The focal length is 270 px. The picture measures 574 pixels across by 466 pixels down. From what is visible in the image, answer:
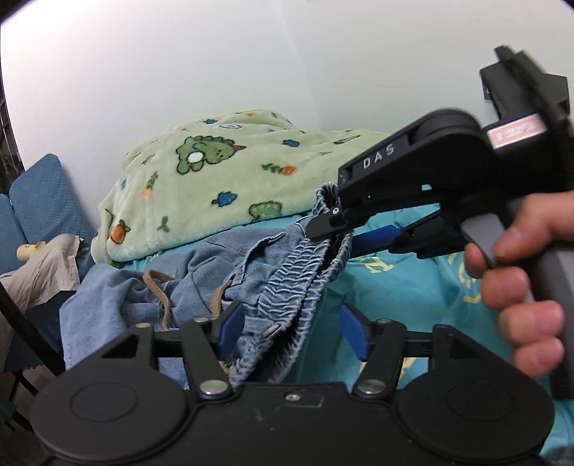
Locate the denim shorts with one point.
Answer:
(201, 280)

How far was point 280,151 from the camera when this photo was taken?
66.5 centimetres

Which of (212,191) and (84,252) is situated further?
(84,252)

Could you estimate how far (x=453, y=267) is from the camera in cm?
27.1

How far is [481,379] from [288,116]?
4.294 feet

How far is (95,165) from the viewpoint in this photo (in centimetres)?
89.1

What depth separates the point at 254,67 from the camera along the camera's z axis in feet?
3.354

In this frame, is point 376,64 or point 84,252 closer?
point 376,64

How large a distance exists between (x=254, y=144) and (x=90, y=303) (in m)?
0.588

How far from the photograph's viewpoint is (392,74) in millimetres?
686

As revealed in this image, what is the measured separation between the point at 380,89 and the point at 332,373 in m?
0.894

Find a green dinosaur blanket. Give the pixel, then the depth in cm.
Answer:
(222, 186), 59.1 cm

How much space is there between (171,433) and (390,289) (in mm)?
316

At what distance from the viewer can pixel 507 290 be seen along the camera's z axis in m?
0.096

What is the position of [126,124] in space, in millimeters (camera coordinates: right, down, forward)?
(-719, -522, 892)

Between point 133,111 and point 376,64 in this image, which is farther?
point 133,111

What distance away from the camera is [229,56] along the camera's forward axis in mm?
957

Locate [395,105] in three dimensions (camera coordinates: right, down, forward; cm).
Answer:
(34.1, -46.6, 75.3)

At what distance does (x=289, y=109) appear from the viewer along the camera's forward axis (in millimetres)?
1168
